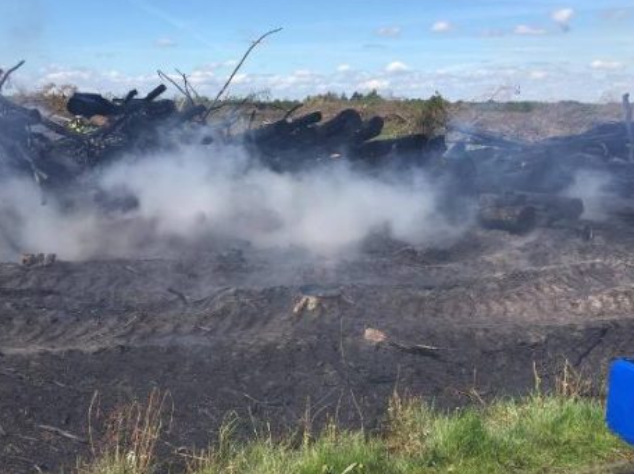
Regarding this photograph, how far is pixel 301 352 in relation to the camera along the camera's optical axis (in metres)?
7.33

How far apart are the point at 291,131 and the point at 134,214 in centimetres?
327

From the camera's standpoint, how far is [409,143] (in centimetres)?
1398

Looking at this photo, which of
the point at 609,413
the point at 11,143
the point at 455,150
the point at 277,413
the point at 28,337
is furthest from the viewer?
the point at 455,150

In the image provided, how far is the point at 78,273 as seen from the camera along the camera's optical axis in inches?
373

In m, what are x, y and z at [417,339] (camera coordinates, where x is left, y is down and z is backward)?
(-1.00, 1.03, -7.75)

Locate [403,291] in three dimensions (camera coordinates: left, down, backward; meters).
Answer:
(-1.03, 0.65, -9.24)

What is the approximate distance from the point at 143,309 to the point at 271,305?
56.3 inches

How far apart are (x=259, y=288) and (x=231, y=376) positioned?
2.48 m

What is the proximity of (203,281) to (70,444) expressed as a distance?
13.7ft

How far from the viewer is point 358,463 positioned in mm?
4558

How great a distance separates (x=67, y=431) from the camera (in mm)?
5776

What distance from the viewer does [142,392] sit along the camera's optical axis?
642 cm

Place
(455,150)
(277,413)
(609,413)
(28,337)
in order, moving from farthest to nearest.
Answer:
(455,150) > (28,337) > (277,413) > (609,413)

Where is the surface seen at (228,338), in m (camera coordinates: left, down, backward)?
(0.89, 1.03, -7.72)

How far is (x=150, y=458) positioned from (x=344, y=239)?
7.47 meters

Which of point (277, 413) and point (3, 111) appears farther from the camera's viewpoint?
point (3, 111)

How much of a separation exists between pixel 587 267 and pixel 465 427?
19.5 ft

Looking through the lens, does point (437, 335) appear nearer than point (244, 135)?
Yes

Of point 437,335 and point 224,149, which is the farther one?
point 224,149

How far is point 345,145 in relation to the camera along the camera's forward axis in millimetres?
13534

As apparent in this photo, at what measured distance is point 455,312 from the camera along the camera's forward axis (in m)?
8.87

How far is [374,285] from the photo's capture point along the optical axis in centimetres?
949
